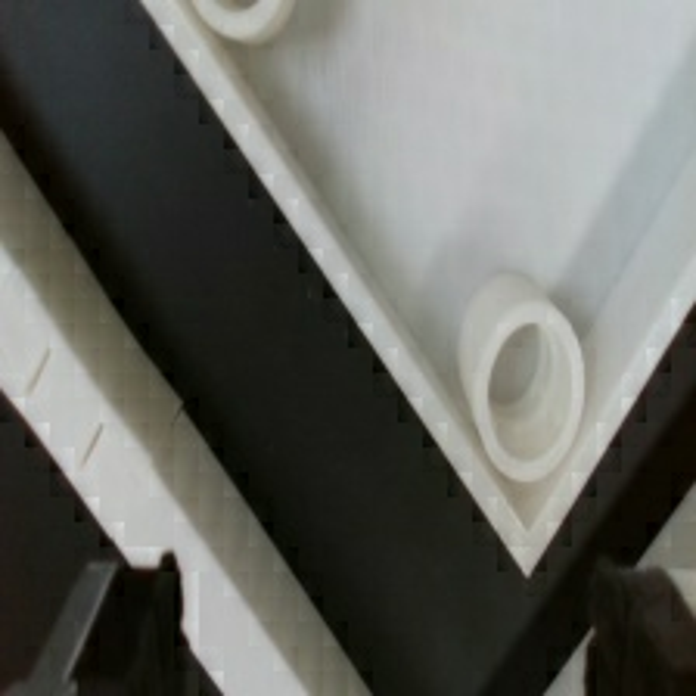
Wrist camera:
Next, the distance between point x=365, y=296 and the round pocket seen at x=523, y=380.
7 cm

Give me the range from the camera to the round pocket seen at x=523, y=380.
18 cm

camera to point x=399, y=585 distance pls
19 cm

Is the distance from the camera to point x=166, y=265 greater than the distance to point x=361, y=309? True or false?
True

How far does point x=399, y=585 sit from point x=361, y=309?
8 cm

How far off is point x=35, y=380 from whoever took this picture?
15 cm

